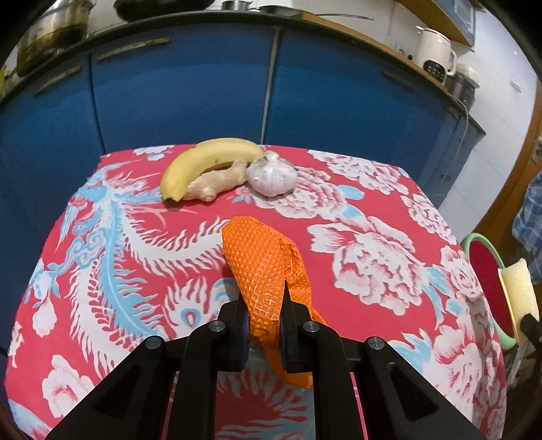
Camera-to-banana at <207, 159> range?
8.9 in
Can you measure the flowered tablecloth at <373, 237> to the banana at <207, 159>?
8.1 in
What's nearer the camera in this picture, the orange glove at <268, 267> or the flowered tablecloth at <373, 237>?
the orange glove
